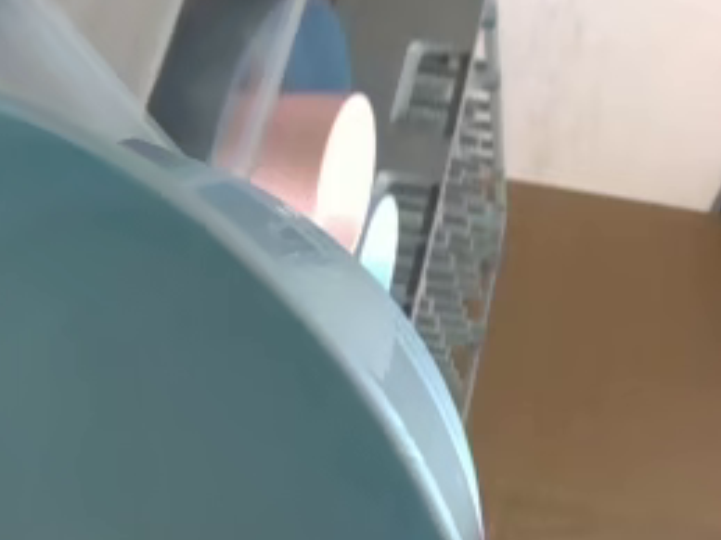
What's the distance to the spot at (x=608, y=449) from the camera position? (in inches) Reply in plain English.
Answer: In this image, the depth of the spot at (x=608, y=449) is roughly 44.0 inches.
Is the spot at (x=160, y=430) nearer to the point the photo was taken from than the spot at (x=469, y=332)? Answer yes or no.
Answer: Yes
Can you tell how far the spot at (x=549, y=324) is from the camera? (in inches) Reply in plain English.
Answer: The distance between the lens and the spot at (x=549, y=324) is 46.3 inches.
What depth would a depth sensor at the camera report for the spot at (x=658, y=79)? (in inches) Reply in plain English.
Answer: The range from the camera to the spot at (x=658, y=79) is 37.0 inches.
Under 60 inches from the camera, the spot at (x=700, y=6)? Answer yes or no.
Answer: Yes
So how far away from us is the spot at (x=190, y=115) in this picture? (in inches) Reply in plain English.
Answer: Measured from the camera, the spot at (x=190, y=115) is 10.3 inches away.
